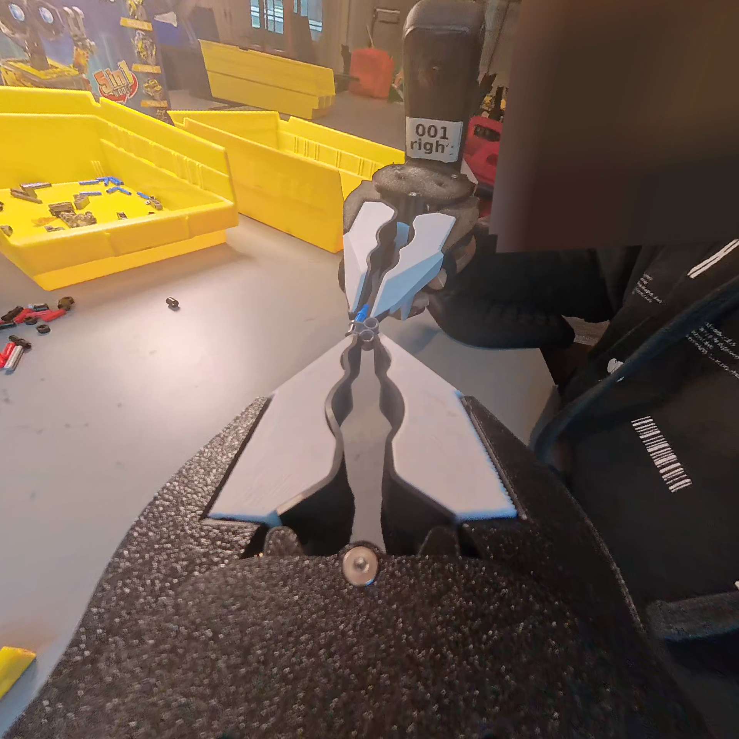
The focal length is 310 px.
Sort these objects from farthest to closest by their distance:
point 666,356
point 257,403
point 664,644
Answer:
point 666,356 > point 664,644 > point 257,403

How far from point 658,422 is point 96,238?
43.9 cm

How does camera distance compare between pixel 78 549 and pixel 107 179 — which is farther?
pixel 107 179

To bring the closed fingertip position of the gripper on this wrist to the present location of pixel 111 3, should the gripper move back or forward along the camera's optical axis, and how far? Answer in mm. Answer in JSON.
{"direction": "forward", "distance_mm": 267}

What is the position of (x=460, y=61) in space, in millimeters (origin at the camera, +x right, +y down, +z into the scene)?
(51, -175, 176)

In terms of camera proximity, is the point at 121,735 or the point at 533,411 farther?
the point at 533,411

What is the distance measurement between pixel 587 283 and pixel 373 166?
383 mm

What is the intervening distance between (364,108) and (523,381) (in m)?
1.351

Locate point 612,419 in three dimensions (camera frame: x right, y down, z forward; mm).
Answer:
(157, 32, 200)

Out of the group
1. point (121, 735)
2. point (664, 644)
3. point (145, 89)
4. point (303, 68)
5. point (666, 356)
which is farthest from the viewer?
point (303, 68)

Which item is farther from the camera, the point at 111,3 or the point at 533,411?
the point at 111,3

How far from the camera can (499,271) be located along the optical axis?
340 mm

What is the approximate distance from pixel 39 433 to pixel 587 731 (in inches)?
10.86

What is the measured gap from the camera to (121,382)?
226 mm

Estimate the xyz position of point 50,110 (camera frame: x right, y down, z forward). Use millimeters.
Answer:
(-412, -334, 400)

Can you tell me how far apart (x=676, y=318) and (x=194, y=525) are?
0.245 metres

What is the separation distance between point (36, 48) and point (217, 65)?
0.510m

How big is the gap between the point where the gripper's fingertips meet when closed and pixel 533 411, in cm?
19.8

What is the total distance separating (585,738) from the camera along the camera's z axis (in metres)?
0.037

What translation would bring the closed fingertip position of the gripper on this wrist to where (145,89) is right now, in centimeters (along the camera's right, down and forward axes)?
(-35.8, -43.2, 34.2)

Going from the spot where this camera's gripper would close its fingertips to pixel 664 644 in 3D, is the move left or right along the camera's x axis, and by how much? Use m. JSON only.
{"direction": "right", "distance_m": 0.135}

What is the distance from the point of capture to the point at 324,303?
34.2 cm

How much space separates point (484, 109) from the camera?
3.602 meters

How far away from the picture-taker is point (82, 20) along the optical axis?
0.406 m

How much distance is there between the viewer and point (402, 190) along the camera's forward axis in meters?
0.217

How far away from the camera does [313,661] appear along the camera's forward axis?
42 mm

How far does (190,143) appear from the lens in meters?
0.356
